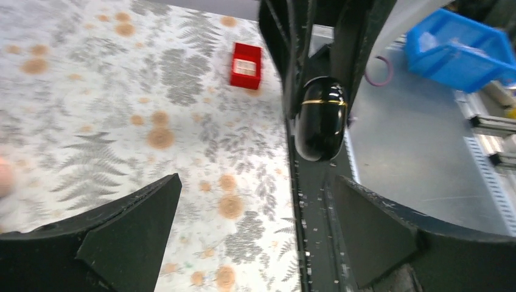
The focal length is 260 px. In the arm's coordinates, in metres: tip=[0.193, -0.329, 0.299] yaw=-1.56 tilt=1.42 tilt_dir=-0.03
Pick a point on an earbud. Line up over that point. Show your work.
Earbud: at (321, 118)
Going straight down, the gripper lands at: (213, 258)
Gap right in the picture ≈ 0.021 m
Gap up in the picture ≈ 0.015 m
Picture right, in the arm's axes = (cos(yaw), sin(yaw)) = (cos(-1.56), sin(-1.56)) = (0.011, -1.000)
Picture up, in the arm's axes = (-sin(yaw), cos(yaw)) = (1.000, 0.011)
Move = gap right * picture right + gap up * picture up = 0.021 * (0.011, -1.000) + 0.015 * (1.000, 0.011) = (0.015, -0.021) m
Target = tip + move = (0.193, -0.329) + (0.015, -0.021) = (0.208, -0.350) m
Distance to move = sqrt(0.015^2 + (-0.021)^2) = 0.026 m
Lined up already (within 0.02 m)? 0.026 >= 0.02, so no
